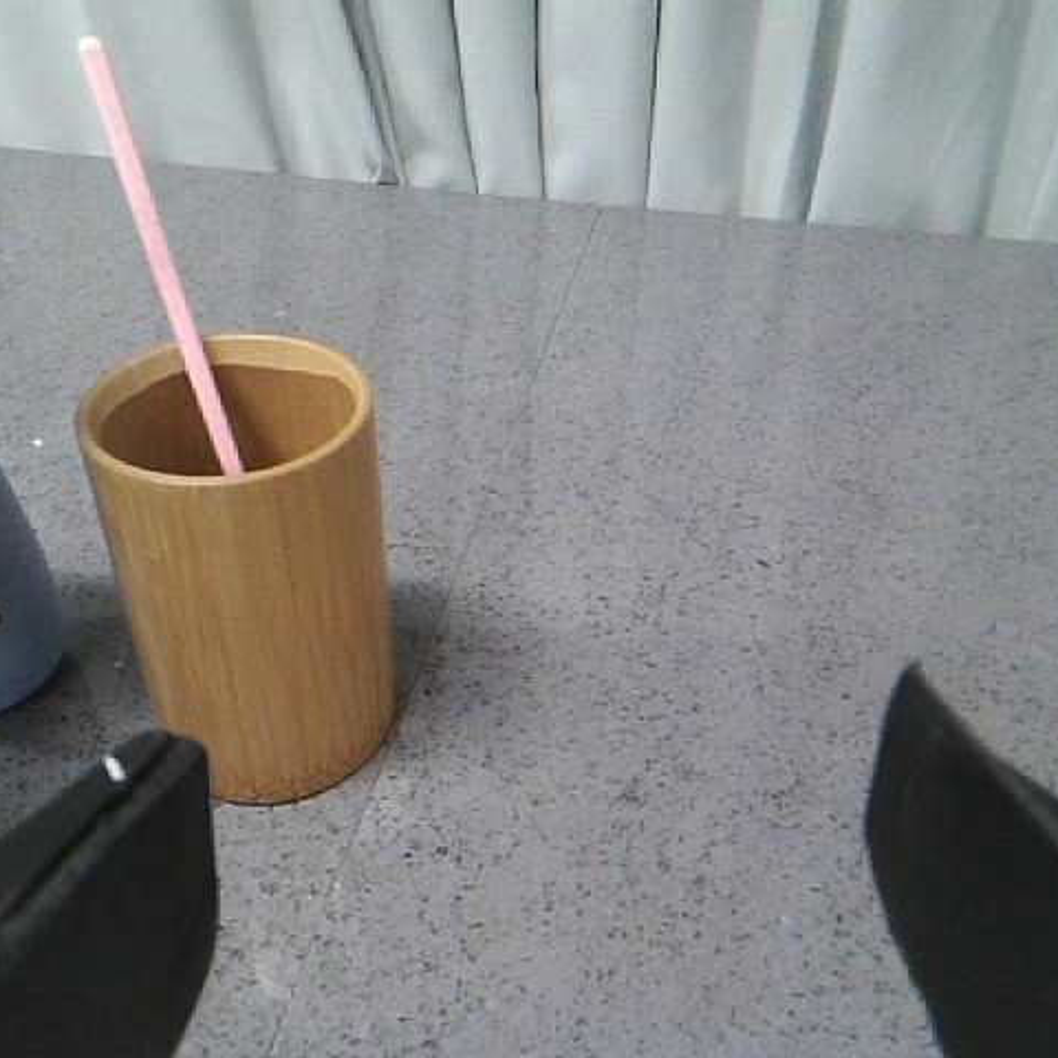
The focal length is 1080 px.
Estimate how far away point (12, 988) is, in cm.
7.6
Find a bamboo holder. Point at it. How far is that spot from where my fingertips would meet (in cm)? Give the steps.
Where the fingertips would meet: at (540, 801), depth: about 11.7 cm
Bamboo holder: at (252, 574), depth: about 29.9 cm
Ahead = object depth - fingertip depth = 29.9 - 11.7 = 18.2 cm
Right of the fingertips: about -7.5 cm
Down from the fingertips: about -1.3 cm
Total distance = sqrt(ahead^2 + right^2 + down^2) = sqrt(18.2^2 + (-7.5)^2 + (-1.3)^2) = 19.7 cm
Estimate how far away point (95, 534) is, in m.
0.464
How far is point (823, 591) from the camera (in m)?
0.440
